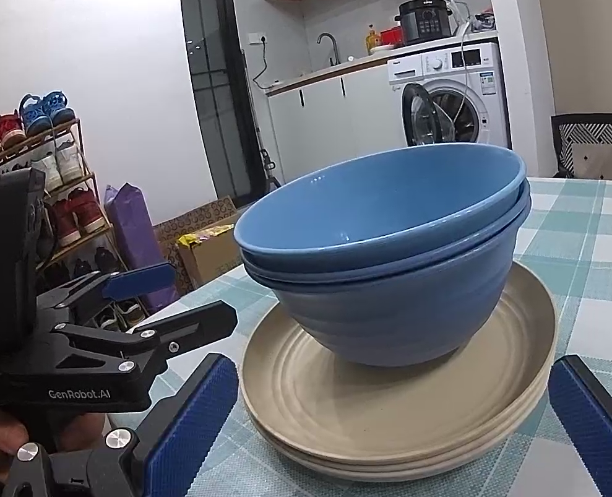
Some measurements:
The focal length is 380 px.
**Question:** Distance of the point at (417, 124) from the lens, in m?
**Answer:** 1.793 meters

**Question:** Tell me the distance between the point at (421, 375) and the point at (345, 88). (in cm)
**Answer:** 225.8 centimeters

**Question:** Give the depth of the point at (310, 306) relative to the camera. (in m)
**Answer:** 0.162 meters

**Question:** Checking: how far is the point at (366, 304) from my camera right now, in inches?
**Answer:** 5.9 inches

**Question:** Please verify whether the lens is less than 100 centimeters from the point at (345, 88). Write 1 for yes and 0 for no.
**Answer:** 0

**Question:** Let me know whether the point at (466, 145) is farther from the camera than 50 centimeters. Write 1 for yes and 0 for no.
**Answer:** 0

